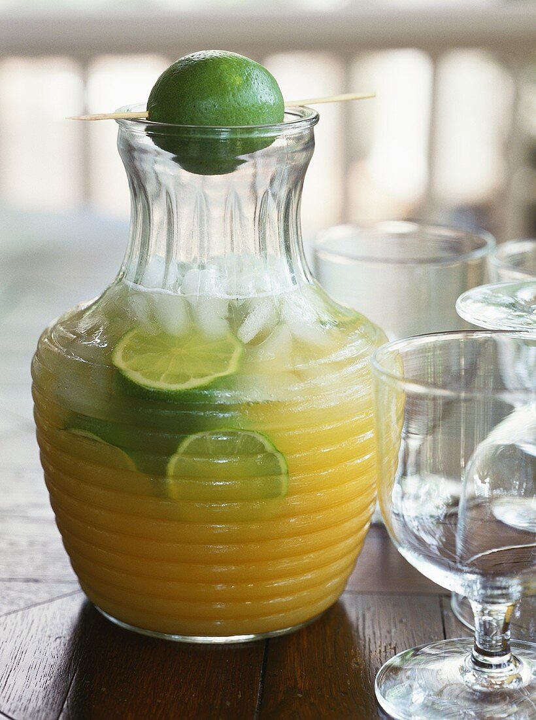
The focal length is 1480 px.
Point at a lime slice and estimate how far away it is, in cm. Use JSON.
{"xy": [176, 359], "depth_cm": 59.9}
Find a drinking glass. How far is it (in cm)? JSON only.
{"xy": [402, 273], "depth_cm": 76.3}
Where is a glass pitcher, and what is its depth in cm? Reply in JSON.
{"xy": [212, 398], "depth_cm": 59.2}
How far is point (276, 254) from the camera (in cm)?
62.9
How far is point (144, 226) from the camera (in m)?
0.628
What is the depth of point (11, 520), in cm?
73.3
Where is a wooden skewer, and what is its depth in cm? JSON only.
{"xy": [287, 105], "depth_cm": 64.7}
